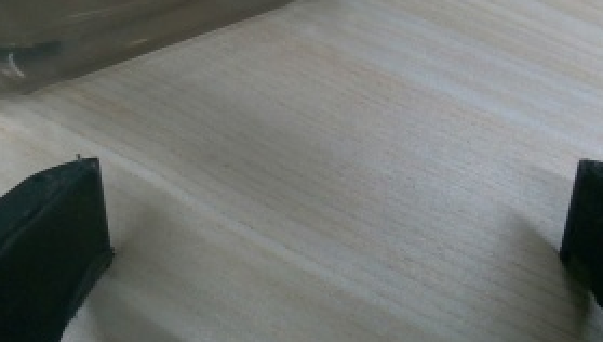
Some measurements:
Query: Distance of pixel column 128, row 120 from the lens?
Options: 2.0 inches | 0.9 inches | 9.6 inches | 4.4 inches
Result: 4.4 inches
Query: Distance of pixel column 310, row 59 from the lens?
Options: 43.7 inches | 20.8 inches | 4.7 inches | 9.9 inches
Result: 4.7 inches
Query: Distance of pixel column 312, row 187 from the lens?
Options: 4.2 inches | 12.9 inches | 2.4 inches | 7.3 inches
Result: 4.2 inches
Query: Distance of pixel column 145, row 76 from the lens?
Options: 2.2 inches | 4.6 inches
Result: 4.6 inches
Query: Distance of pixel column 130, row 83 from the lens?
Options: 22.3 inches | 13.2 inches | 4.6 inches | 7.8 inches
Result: 4.6 inches
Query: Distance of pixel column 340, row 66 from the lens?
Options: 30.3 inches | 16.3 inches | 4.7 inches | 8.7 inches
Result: 4.7 inches
